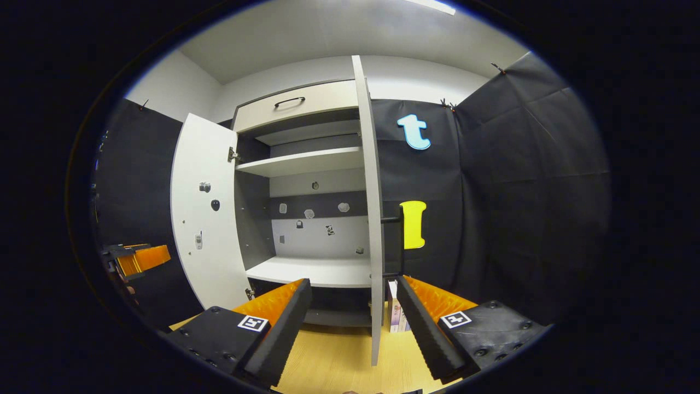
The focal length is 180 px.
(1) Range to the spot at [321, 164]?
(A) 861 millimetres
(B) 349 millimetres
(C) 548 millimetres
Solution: C
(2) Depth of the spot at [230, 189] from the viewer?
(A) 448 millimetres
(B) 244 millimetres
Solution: A
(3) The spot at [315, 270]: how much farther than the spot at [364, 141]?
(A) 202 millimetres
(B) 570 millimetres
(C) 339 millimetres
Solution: C
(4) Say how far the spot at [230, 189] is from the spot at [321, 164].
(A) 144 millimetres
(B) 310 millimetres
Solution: B
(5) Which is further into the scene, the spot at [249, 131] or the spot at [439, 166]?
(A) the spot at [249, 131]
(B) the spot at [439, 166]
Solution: B
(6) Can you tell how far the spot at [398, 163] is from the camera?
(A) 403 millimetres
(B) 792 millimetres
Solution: B
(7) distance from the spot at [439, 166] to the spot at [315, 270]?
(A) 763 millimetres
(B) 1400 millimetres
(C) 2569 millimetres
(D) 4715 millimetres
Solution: A
